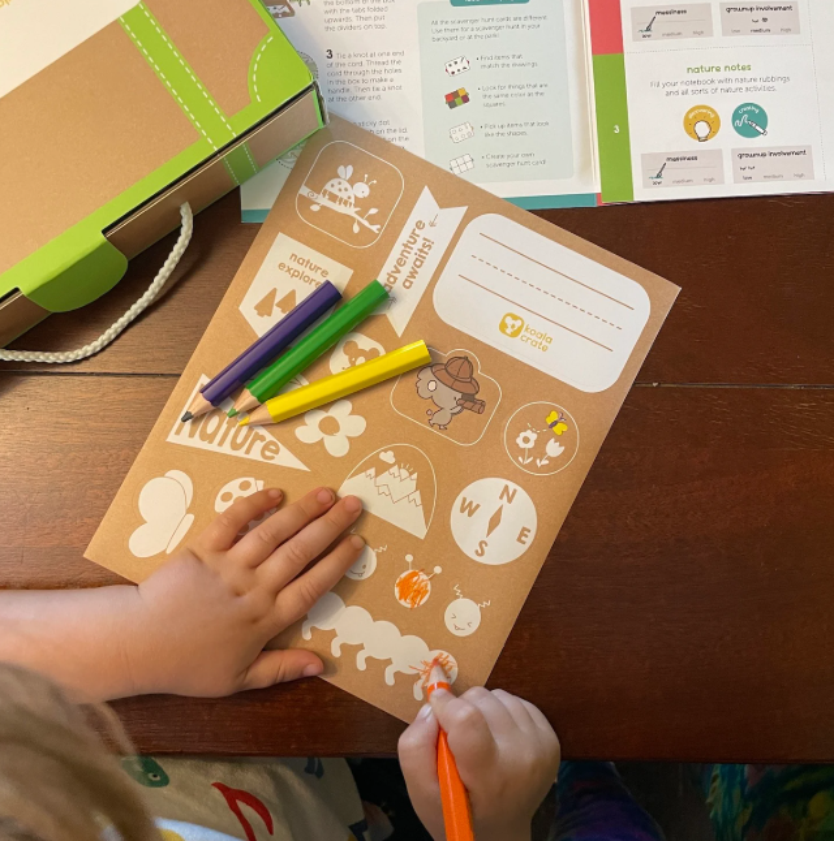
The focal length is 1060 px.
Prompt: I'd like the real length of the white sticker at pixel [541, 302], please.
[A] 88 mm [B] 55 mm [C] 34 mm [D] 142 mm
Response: [A] 88 mm

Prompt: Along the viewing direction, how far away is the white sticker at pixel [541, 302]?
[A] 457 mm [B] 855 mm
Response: [A] 457 mm

